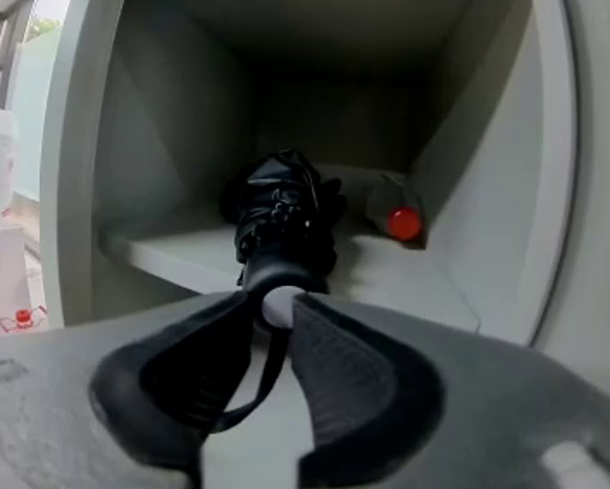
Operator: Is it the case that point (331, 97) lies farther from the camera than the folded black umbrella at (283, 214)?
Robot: yes
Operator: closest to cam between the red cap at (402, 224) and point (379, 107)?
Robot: The red cap at (402, 224), it seems.
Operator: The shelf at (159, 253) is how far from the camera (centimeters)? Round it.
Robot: The depth is 18 cm.
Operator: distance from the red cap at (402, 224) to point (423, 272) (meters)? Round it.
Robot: I get 0.06 m.
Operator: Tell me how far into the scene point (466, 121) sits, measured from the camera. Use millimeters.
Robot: 193 mm or so.
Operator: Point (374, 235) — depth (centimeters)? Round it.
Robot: It's roughly 33 cm from the lens.
